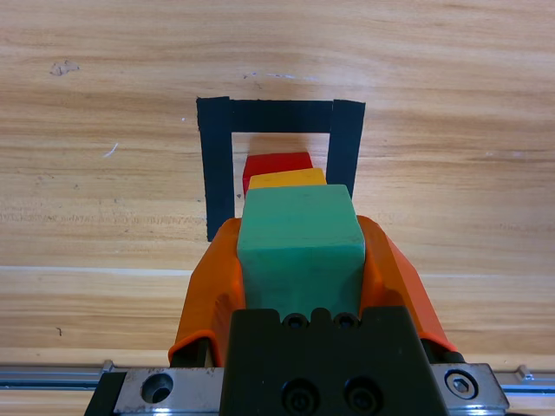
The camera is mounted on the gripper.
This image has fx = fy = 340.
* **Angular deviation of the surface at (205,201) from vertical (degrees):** 90°
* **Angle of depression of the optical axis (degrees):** 63°
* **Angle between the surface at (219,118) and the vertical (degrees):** 90°
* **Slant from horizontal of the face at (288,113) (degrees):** 1°
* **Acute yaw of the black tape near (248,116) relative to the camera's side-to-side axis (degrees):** 0°
